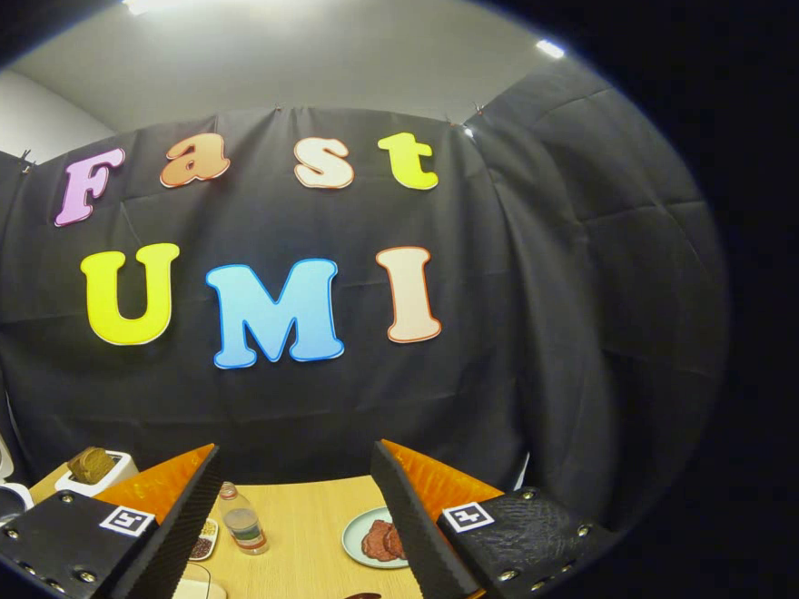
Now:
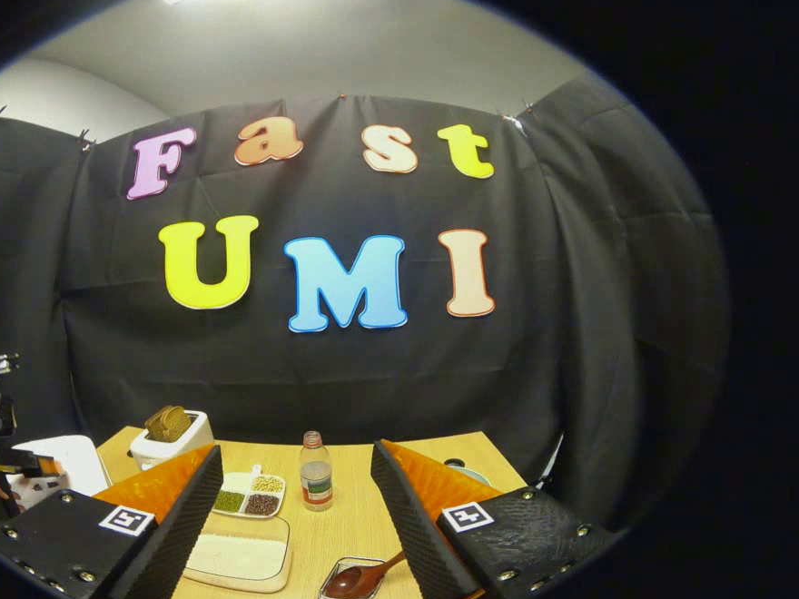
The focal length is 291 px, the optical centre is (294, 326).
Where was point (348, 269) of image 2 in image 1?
[275, 298]
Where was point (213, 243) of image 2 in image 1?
[134, 274]
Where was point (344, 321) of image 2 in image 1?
[274, 355]
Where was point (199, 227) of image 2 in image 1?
[119, 256]
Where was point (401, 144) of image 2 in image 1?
[337, 157]
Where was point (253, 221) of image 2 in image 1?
[174, 249]
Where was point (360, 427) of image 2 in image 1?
[299, 465]
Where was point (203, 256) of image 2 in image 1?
[124, 288]
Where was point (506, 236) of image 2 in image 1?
[451, 251]
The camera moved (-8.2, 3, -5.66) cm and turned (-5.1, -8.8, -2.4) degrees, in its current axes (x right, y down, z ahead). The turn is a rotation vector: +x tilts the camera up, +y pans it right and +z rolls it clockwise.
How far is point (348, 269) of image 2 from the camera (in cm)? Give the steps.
Same point in image 1: (275, 298)
Lens distortion: too large to triangulate
Depth by eye ≈ 79.7 cm
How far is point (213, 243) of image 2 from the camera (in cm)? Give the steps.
Same point in image 1: (134, 274)
Lens distortion: too large to triangulate
Depth by eye ≈ 81.7 cm
